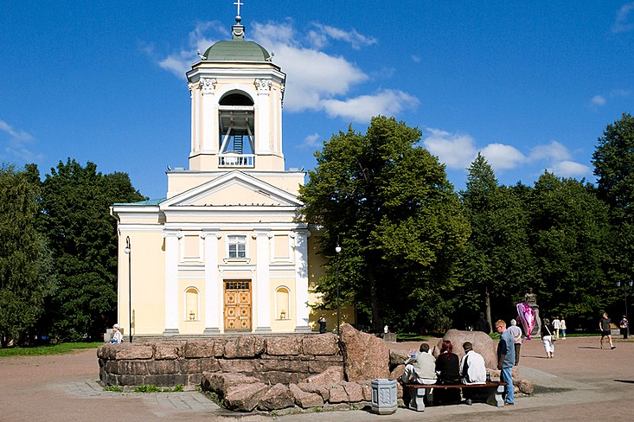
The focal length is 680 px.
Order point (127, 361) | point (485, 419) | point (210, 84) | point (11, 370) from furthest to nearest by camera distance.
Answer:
point (210, 84) > point (11, 370) > point (127, 361) > point (485, 419)

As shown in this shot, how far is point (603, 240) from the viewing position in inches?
2094

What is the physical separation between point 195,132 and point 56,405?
3287 cm

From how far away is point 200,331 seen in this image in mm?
44090

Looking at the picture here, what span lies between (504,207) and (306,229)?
19628mm

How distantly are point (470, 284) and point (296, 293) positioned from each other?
15.5m

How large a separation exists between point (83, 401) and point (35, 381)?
266 inches

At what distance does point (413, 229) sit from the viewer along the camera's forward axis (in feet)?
128

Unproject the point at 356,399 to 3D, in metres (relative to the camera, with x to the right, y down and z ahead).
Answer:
(0.90, 4.28, 15.46)

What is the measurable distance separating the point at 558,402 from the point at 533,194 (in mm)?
50000

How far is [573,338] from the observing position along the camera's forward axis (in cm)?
4197

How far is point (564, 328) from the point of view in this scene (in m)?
44.5

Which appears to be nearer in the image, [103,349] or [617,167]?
[103,349]

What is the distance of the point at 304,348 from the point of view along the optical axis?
62.7 ft

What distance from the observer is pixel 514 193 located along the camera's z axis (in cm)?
6545

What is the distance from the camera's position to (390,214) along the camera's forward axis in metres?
41.3

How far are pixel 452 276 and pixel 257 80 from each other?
19019 millimetres

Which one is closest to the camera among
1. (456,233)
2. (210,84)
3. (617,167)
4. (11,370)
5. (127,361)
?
(127,361)

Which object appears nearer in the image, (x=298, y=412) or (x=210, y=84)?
(x=298, y=412)

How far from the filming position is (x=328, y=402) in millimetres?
15385

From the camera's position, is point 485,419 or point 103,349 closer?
point 485,419

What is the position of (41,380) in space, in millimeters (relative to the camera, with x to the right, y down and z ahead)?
(-9564, 5861, 23579)

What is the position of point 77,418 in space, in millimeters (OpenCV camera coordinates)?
(-5099, 4426, 14480)
